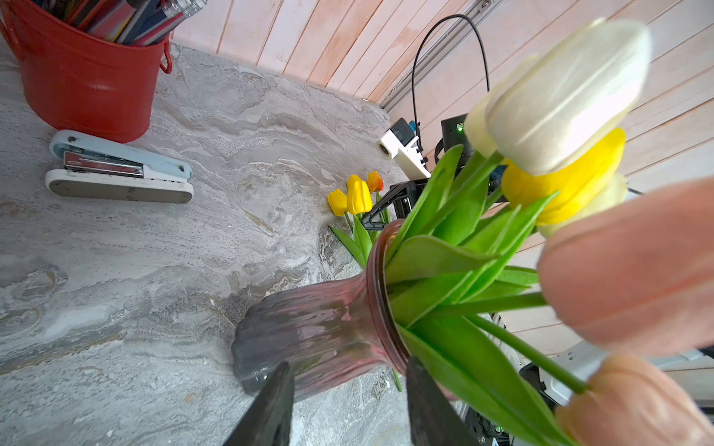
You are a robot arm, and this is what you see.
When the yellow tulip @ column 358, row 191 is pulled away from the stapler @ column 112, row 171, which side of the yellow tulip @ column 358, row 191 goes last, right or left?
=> left
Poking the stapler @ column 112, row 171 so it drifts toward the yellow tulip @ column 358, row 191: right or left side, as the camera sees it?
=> left
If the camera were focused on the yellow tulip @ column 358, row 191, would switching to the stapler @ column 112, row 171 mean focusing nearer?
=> yes
